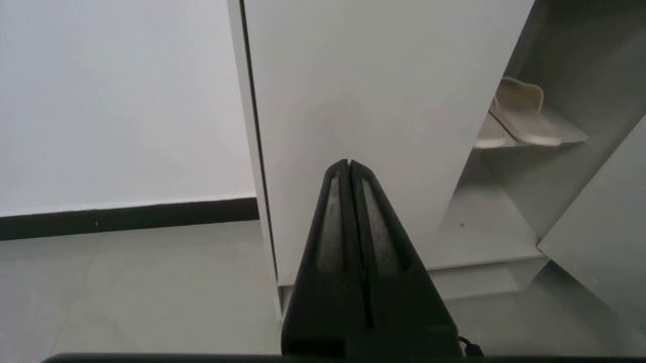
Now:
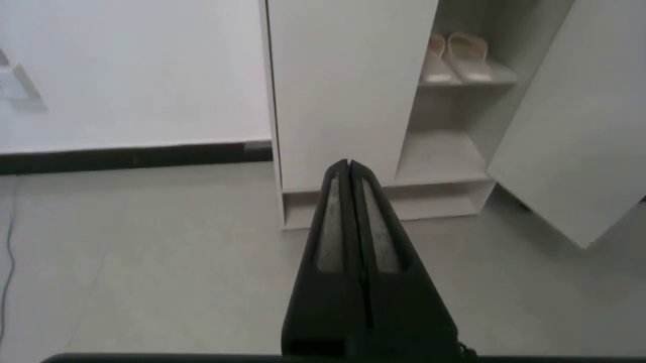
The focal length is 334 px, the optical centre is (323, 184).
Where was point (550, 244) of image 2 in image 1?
[620, 336]
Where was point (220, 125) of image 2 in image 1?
[198, 182]
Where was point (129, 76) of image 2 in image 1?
[76, 128]
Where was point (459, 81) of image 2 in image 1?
[513, 141]
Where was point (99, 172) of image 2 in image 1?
[49, 238]
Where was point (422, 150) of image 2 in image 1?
[452, 216]
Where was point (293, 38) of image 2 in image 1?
[281, 112]
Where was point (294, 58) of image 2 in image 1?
[283, 138]
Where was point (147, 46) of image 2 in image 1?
[96, 93]
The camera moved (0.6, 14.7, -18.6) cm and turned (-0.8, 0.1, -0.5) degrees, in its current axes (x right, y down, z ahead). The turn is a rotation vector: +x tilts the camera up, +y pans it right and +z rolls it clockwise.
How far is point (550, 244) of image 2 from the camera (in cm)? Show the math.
Same point in image 1: (620, 336)
Lens distortion: small
Without the rotation = (620, 336) rotated by (0.8, -0.1, 0.5) degrees = (616, 333)
Disparity in y = 333 - 244 = 89 px
Pixels from centre = 333 - 184 = 149 px
Depth = (focal length × move down - pixels from centre × move ahead) / disparity = (334 × 14.7 - 149 × (-18.6)) / 89 = (4909.8 - (-2771.4)) / 89 = 7681.2 / 89 = 86.3 cm
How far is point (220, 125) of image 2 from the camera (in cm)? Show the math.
Same point in image 1: (198, 182)
Lens distortion: small
Without the rotation = (198, 182) rotated by (0.8, -0.1, 0.5) degrees = (197, 176)
Disparity in y = 176 - 125 = 51 px
Pixels from centre = 176 - 184 = -8 px
Depth = (focal length × move down - pixels from centre × move ahead) / disparity = (334 × 14.7 - (-8) × (-18.6)) / 51 = (4909.8 - 148.8) / 51 = 4761 / 51 = 93.4 cm
